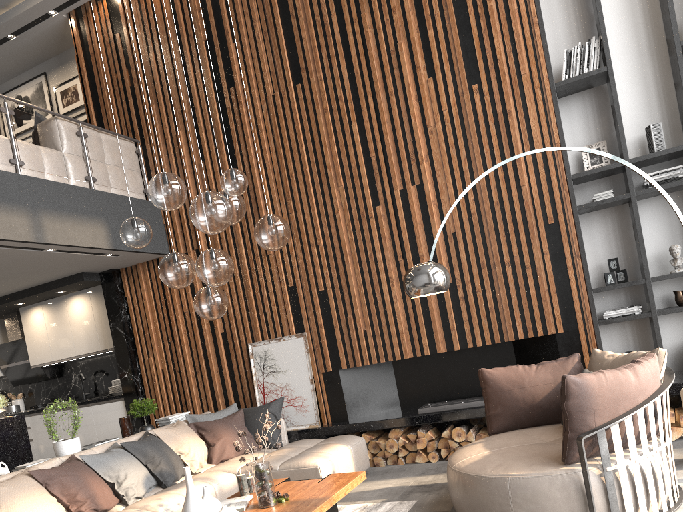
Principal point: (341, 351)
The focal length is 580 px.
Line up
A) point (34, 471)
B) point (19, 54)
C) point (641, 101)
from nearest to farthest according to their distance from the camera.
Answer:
point (34, 471)
point (641, 101)
point (19, 54)

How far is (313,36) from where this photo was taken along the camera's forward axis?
5.78 metres

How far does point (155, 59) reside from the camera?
259 inches

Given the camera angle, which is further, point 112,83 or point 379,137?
point 112,83

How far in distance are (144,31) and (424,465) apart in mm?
5693

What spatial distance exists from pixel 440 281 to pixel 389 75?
2.75 meters

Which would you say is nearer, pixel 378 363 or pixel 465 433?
pixel 465 433

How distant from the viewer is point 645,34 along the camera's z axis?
16.8 feet

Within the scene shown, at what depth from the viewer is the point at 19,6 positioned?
680cm

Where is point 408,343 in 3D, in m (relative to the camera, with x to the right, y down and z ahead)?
(0.66, -0.07, 5.71)

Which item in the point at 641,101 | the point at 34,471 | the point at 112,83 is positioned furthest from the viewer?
the point at 112,83

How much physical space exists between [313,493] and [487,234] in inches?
115

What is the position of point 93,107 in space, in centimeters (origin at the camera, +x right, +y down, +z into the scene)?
(-297, -292, 700)

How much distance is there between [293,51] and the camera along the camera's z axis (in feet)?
19.4

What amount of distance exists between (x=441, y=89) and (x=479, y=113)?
0.42 m

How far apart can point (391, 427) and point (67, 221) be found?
3634 millimetres

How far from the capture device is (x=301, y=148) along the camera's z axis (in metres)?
5.94

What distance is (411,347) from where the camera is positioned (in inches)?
225

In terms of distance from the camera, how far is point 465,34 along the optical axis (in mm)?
5247

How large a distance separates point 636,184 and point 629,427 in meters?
3.03

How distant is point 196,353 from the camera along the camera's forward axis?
6729 millimetres

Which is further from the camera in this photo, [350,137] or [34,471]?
[350,137]

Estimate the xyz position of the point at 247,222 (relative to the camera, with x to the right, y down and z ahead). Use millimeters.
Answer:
(-1021, -1393, 6315)
